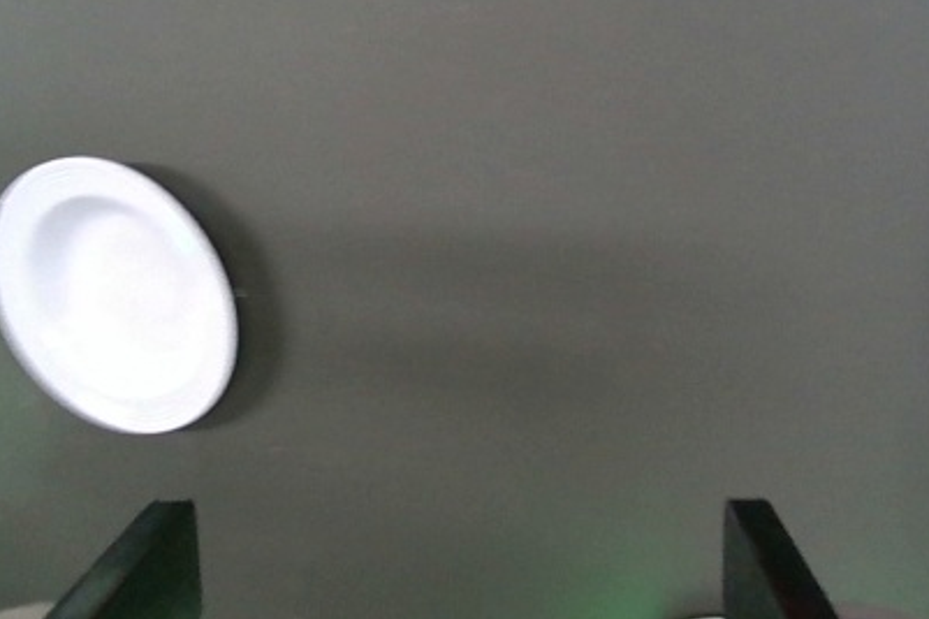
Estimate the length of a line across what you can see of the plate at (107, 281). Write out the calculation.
Physical span ~ 22.1 cm
Edge pixels: (44, 162), (177, 427)
Apparent span = sqrt((177 - 44)**2 + (427 - 162)**2) = 297 px
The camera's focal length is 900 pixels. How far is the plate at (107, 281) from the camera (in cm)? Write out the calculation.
Distance from the camera = focal length * physical span / apparent span = 900 * 22.1 / 297 = 67.0 cm
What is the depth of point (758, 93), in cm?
51.0
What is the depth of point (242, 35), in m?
0.606
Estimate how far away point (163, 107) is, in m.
0.645
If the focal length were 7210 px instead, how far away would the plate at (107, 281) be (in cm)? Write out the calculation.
Distance from the camera = focal length * physical span / apparent span = 7210 * 22.1 / 297 = 536.5 cm
